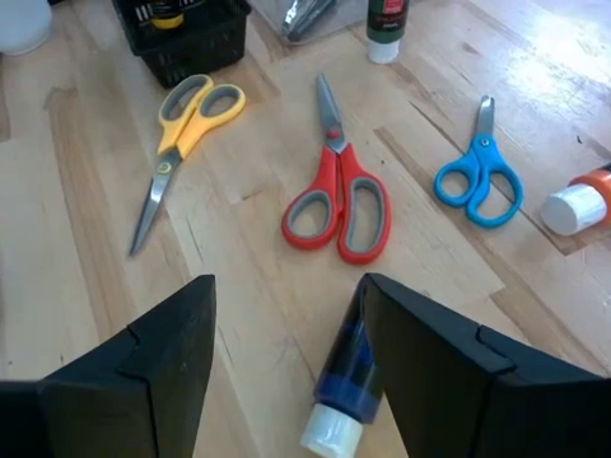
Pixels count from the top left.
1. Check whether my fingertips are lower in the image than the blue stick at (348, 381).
no
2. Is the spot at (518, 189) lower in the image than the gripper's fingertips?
no
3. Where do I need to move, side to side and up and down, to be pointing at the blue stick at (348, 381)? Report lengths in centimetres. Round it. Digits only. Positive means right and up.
(3, -9)
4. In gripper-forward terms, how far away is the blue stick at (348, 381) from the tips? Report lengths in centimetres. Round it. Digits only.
7
